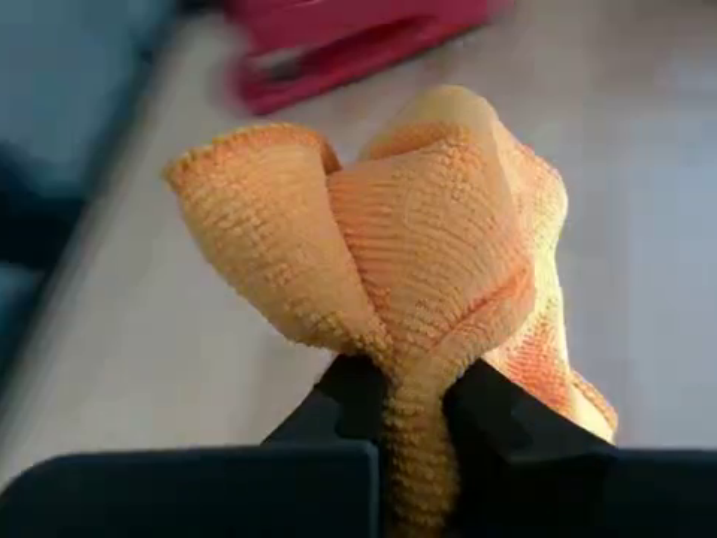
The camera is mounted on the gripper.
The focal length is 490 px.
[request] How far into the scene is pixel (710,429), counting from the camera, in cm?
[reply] 23.4
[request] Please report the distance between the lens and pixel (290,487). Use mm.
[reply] 35
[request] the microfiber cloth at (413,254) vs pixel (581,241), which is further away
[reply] pixel (581,241)
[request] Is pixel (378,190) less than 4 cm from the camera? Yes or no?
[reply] No
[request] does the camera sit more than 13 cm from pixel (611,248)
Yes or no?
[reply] Yes
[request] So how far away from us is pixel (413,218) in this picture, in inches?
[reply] 3.3
